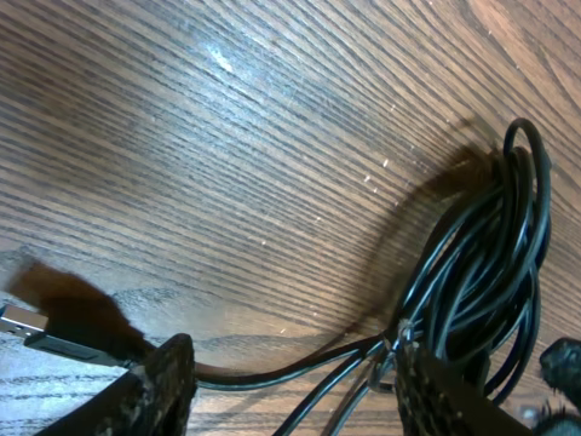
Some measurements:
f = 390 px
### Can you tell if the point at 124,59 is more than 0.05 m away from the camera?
Yes

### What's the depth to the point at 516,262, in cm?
About 15.5 cm

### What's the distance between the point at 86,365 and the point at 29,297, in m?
About 0.032 m

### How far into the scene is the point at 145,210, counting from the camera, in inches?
About 5.4 in

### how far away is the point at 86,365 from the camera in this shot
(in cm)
About 14.2 cm

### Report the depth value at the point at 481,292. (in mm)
About 160 mm

